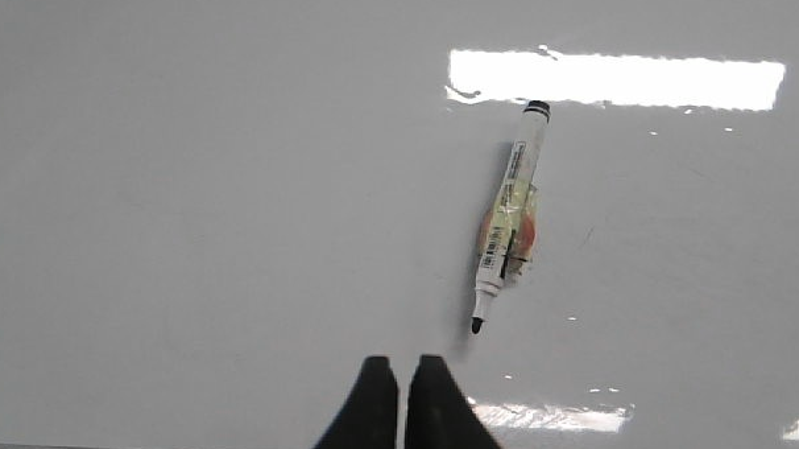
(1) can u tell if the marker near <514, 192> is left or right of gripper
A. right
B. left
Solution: A
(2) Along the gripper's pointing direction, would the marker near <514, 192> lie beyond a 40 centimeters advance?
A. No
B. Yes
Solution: A
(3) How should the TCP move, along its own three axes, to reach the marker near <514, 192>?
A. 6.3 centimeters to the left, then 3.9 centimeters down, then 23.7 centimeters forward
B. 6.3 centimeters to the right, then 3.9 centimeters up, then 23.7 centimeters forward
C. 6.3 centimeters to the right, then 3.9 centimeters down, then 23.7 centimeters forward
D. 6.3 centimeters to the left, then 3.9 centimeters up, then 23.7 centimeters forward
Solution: C
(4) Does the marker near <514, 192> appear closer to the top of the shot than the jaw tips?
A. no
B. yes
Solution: B
